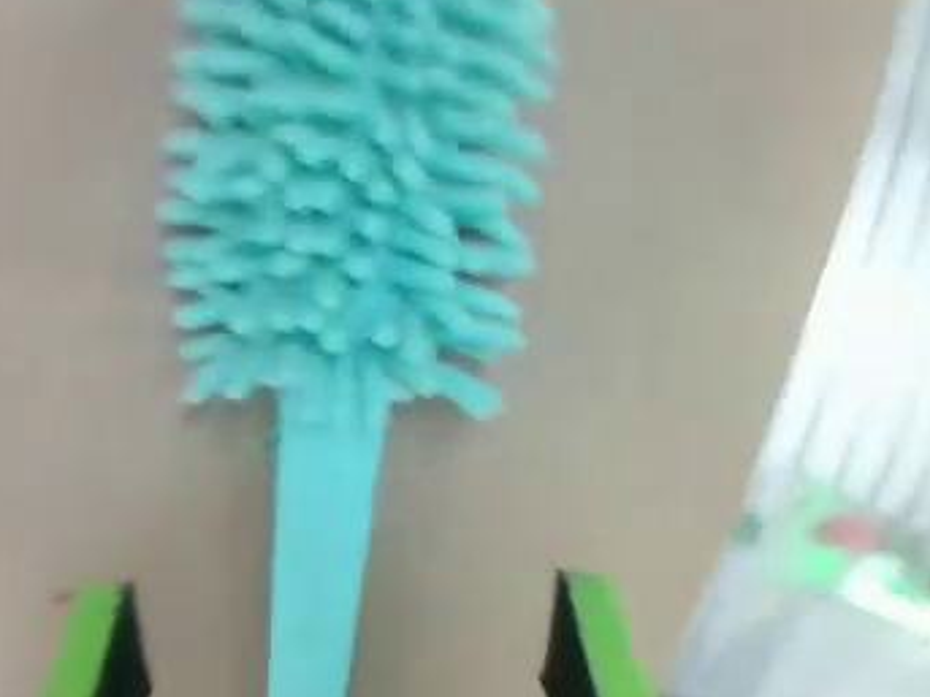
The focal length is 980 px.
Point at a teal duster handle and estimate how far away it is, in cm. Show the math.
Location: (332, 456)
Endpoints: (271, 598), (358, 603)
Span in pixels = √((358 - 271)² + (603 - 598)²) = 87 px
Physical span ≈ 2.8 cm
Depth = focal length × physical span / span in pixels = 980 × 2.8 / 87 = 31.5 cm
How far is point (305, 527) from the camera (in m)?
0.303
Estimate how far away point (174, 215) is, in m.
0.304
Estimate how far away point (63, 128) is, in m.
0.306
